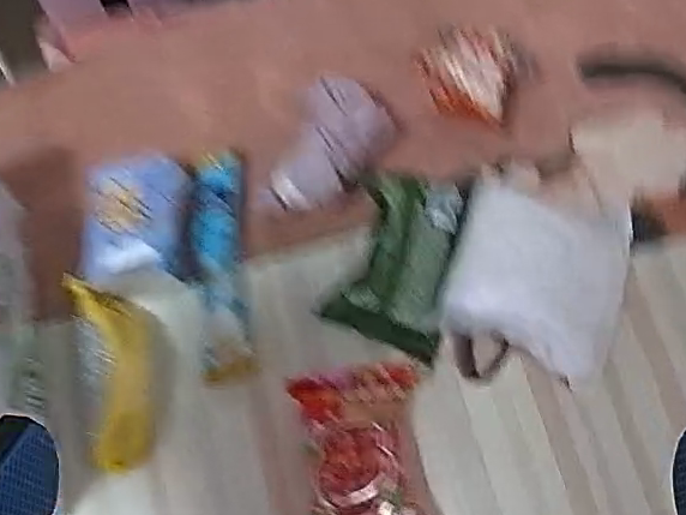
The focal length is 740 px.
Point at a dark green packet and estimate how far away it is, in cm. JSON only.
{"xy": [393, 303], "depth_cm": 48.0}
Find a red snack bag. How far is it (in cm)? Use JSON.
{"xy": [354, 411], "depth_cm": 47.4}
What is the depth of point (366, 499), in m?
0.45
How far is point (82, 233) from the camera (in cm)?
55.5
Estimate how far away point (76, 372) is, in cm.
50.5
